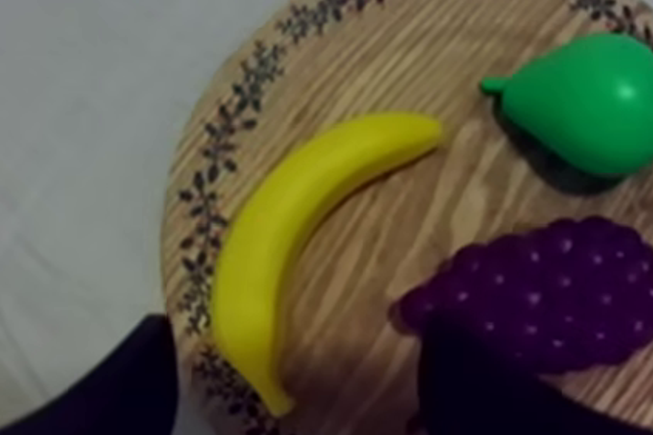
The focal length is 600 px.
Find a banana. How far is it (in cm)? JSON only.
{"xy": [290, 224], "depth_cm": 27.2}
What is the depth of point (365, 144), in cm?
27.4
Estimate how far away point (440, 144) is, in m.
0.300
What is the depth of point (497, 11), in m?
0.305
